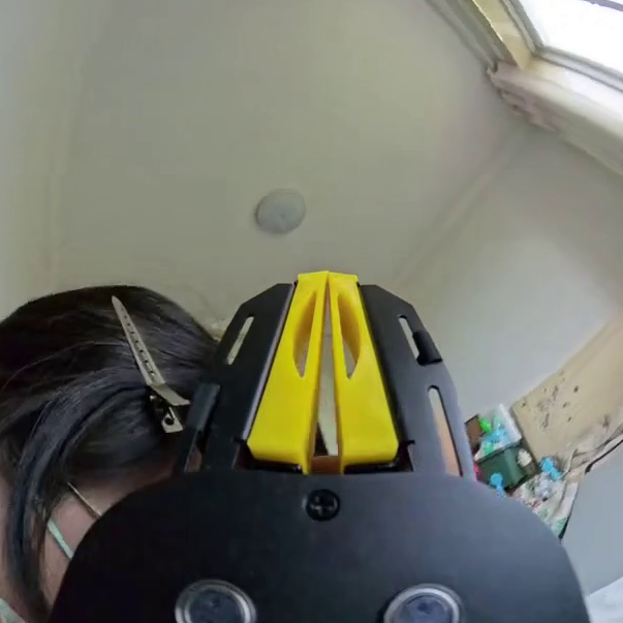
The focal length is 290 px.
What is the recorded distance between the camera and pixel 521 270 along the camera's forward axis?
4.357m

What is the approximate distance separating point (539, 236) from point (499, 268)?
38.15 inches

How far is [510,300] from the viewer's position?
448.7 centimetres

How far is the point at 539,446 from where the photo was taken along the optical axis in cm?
349.7

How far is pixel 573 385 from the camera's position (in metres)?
3.330

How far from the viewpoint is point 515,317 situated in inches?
172.79

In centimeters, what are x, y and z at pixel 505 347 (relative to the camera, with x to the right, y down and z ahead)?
(339.6, 70.0, 445.4)

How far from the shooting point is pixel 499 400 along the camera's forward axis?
4393 mm

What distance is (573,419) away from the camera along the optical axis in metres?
3.148

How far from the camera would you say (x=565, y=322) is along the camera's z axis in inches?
141.84

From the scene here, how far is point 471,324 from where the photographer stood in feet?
16.754

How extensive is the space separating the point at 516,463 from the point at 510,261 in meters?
3.463

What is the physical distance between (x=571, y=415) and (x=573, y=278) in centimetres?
216.7

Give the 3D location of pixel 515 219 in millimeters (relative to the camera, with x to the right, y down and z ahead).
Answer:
(3821, -1656, 4491)

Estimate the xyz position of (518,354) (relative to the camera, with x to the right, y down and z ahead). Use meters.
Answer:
(3.520, 0.816, 4.248)
